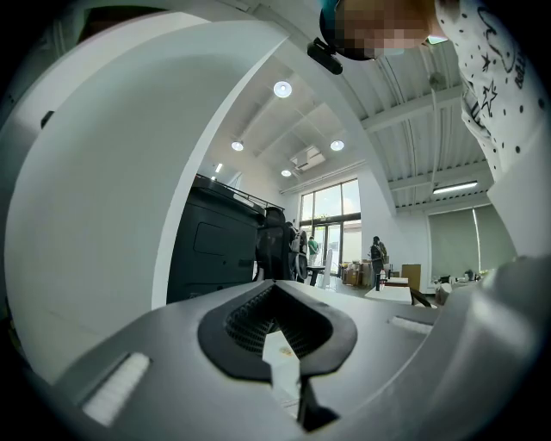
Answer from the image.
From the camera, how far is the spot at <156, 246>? The spot at <156, 246> is at a depth of 0.08m.
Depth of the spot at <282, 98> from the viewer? Relative to the camera, the spot at <282, 98> sits at a depth of 3.34m.
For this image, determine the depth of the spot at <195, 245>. The camera is separated from the spot at <195, 245> by 0.46m.
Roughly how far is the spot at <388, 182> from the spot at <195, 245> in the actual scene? The spot at <195, 245> lies at a distance from the spot at <388, 182> of about 3.62m.
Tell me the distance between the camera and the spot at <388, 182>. The spot at <388, 182> sits 2.38m from the camera.
